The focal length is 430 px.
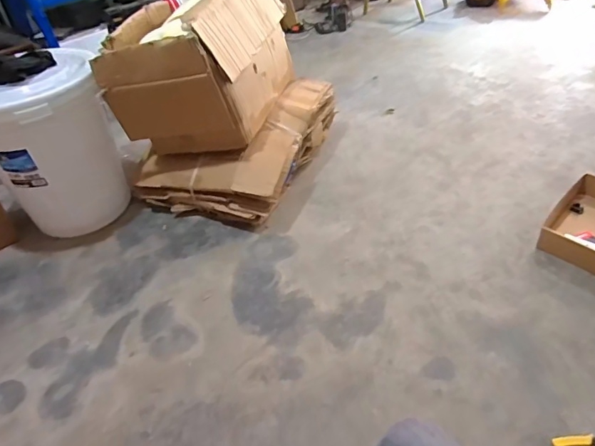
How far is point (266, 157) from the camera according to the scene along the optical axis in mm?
1465

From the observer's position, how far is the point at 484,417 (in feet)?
3.198

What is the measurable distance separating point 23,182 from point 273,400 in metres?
1.066

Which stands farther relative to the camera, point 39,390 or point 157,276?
point 157,276

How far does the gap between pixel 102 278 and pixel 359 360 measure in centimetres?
80.7

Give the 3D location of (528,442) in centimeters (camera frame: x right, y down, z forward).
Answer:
(47.4, 44.6, 90.2)

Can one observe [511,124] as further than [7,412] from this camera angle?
Yes

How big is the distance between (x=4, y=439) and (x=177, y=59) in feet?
3.422

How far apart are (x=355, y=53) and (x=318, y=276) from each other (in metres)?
1.601

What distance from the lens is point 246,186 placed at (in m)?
1.424

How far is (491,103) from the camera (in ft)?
6.407

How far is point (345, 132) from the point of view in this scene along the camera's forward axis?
6.513 ft

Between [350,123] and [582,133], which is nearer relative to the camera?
[582,133]

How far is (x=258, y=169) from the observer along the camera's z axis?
1.452 metres

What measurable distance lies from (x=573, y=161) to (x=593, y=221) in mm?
323

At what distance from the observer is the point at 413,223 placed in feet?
4.869

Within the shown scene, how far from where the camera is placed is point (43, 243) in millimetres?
1600

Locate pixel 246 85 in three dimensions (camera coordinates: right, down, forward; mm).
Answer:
(-163, -446, 1378)

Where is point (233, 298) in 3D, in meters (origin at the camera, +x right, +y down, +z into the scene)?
(-0.184, 0.213, 1.278)

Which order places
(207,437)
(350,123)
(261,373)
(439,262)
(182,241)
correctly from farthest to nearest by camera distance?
(350,123) → (182,241) → (439,262) → (261,373) → (207,437)

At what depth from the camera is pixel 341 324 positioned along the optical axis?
3.847 ft

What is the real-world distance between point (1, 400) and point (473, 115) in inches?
77.77

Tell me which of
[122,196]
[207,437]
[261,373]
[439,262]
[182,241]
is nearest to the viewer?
[207,437]
